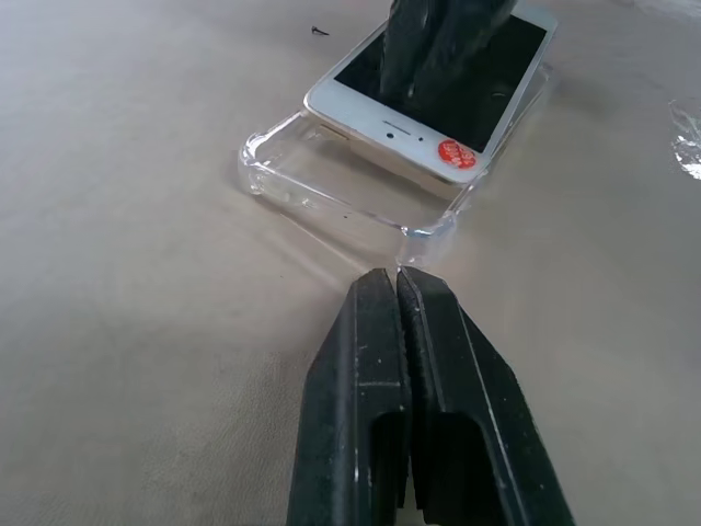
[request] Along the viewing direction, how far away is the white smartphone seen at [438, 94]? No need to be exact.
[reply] Approx. 13 cm
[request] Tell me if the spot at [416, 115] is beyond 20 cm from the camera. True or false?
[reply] False
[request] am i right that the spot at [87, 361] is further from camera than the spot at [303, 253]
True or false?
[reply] False
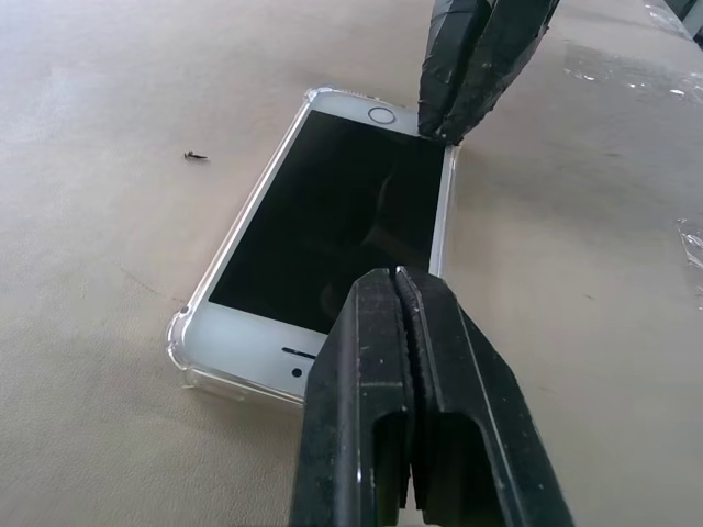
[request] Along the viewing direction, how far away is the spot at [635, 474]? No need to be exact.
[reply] Approx. 9 cm
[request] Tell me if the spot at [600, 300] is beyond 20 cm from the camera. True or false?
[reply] False
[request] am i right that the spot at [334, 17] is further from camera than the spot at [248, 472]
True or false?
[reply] True
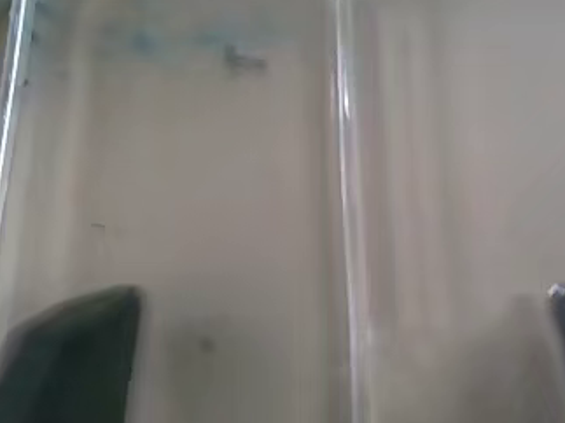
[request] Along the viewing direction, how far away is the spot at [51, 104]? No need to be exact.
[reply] Approx. 12 cm
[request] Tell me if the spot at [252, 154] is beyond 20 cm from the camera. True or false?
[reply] False
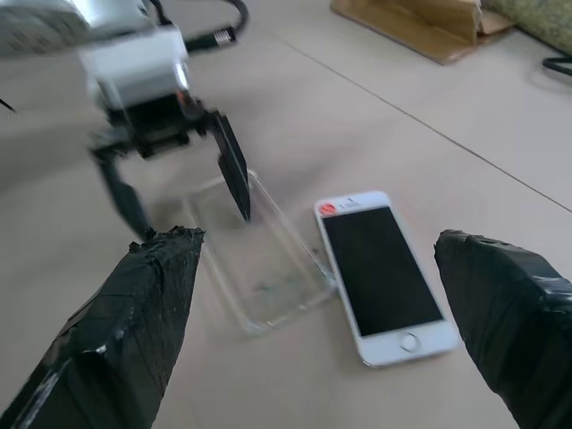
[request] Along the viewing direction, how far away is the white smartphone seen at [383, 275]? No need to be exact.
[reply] Approx. 22 cm
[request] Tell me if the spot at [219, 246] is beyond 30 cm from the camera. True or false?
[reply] False
